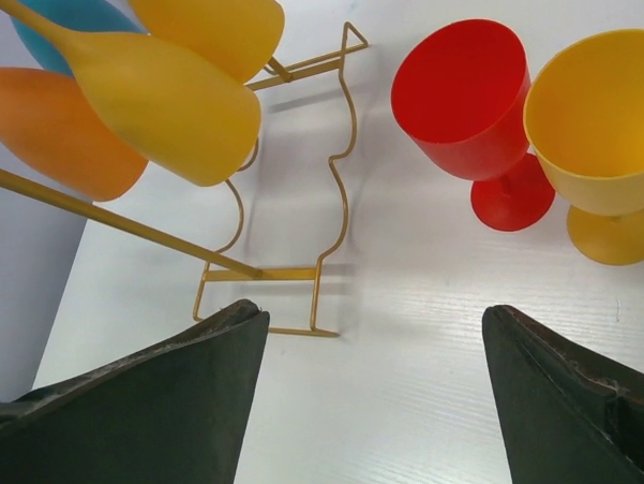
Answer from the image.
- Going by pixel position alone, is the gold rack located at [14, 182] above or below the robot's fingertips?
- above
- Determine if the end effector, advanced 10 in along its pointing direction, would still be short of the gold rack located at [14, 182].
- no
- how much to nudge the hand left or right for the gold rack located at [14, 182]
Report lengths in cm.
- 21.5 cm left
